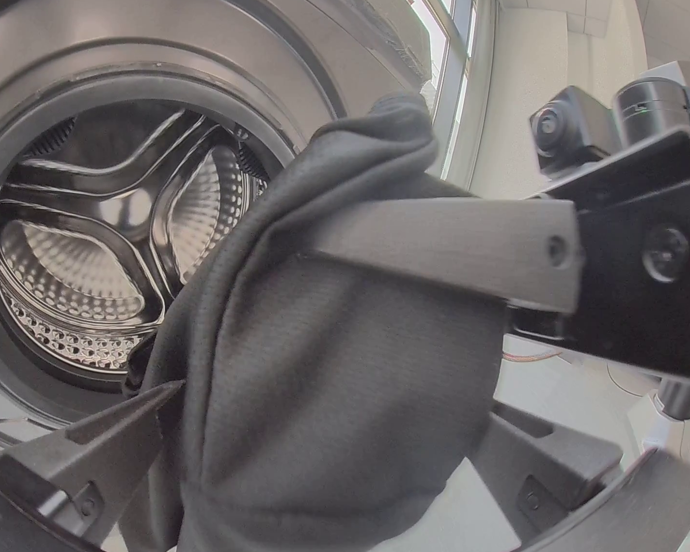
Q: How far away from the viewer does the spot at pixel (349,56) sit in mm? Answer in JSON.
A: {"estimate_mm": 181}
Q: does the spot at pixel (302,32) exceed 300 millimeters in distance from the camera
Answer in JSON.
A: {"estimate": false}
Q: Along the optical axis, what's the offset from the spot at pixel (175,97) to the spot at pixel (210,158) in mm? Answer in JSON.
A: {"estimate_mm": 298}
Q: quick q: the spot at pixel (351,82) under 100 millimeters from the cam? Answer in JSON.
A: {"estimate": false}
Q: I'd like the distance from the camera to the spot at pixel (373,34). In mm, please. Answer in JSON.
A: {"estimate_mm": 185}
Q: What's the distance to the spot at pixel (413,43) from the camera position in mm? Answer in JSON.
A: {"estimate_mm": 228}
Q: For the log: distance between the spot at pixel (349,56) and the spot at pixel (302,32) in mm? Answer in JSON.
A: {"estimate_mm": 58}
